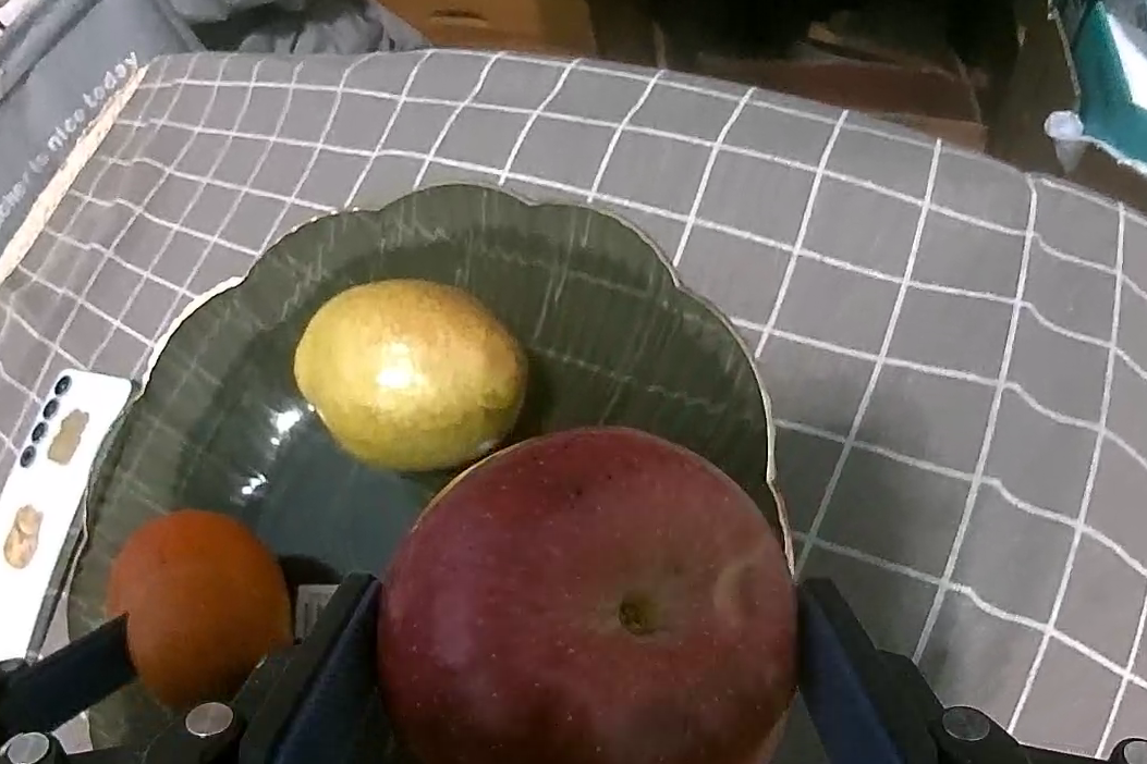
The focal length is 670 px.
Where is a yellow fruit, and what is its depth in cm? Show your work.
Location: (406, 368)
Opposite edges: (410, 280), (410, 470)
Size in the image = 470 - 280 = 190 px
True size ≈ 6.0 cm
Depth = focal length · true size / size in the image = 670 · 6.0 / 190 = 21.2 cm
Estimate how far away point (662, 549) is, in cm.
9.4
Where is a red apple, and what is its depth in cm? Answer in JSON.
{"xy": [588, 614], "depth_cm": 8.6}
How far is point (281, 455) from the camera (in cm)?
24.8
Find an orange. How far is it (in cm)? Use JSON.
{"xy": [194, 579], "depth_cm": 18.1}
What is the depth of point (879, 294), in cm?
21.3
